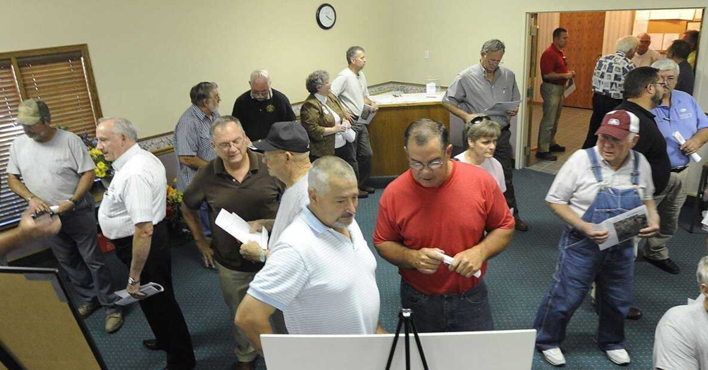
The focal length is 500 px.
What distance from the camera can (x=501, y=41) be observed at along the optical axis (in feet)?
18.9

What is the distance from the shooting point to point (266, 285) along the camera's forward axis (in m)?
1.63

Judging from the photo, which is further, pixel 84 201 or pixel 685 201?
pixel 685 201

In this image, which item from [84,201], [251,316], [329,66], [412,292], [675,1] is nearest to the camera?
[251,316]

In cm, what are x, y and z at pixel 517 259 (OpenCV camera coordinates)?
(135, 62, 417)

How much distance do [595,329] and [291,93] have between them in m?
4.39

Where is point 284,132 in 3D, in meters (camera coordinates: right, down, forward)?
(-0.30, -0.23, 2.18)

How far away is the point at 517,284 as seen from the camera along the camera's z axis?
3.81 m

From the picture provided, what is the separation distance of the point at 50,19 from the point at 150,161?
8.75 feet

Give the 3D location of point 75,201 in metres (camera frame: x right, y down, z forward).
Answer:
(-1.99, 0.12, 3.52)

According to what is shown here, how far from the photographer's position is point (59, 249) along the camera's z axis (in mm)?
3626

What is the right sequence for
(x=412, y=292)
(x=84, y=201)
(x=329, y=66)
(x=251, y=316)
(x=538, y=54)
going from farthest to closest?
(x=538, y=54) → (x=329, y=66) → (x=84, y=201) → (x=412, y=292) → (x=251, y=316)

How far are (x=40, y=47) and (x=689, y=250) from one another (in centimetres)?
574

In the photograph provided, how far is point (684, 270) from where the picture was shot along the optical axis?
3.87 meters

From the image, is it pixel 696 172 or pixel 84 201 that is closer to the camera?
pixel 84 201

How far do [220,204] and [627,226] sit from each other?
202 cm

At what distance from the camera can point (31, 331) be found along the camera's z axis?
117cm

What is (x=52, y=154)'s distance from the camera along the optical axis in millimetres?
3442

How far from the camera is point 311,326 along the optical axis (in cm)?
176

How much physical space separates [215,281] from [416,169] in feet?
8.80

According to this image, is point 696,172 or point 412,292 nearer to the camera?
point 412,292

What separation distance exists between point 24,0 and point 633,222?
4.79 meters

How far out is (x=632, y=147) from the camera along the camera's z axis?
9.28 feet
